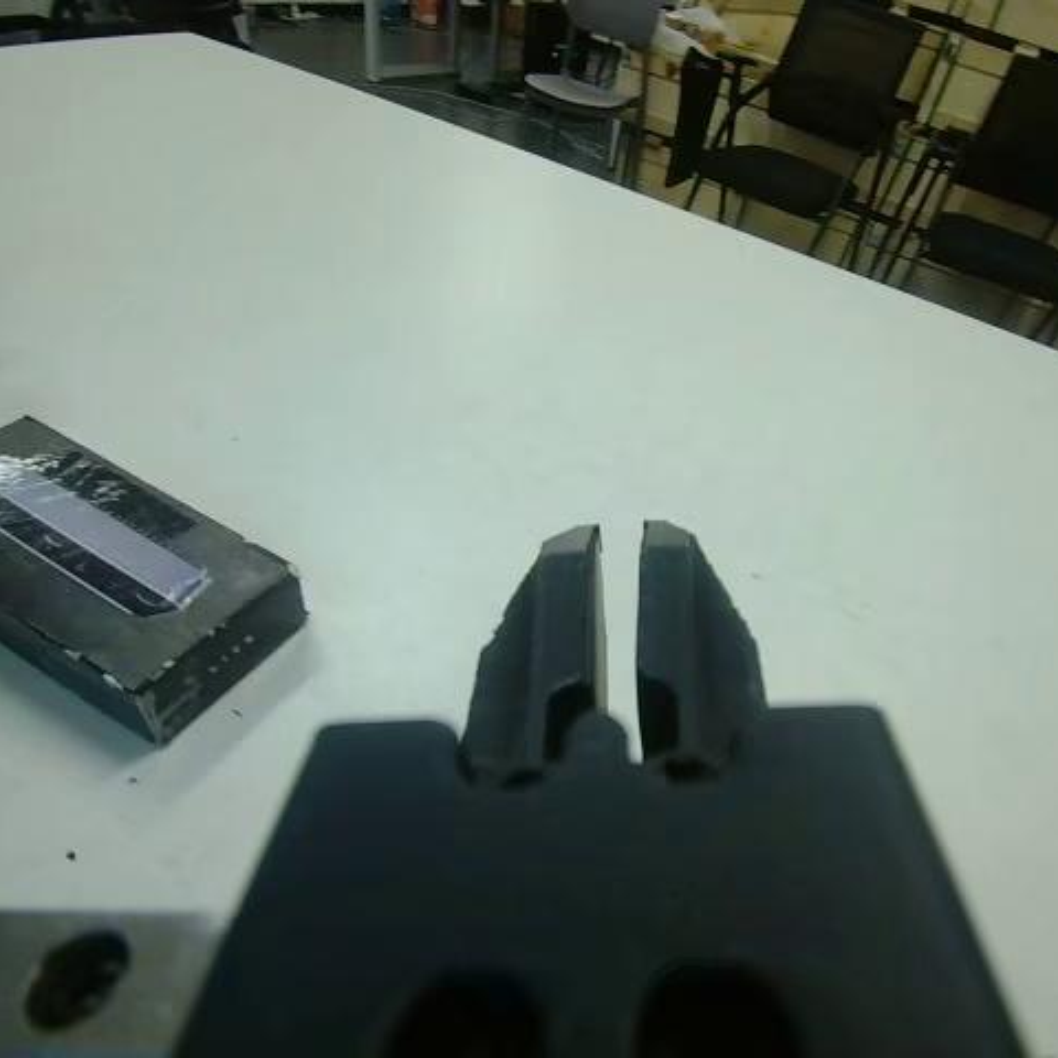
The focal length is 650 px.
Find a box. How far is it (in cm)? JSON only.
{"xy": [137, 600], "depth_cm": 18.6}
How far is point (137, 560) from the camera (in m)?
0.195
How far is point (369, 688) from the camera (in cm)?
20.7
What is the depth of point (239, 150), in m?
0.526
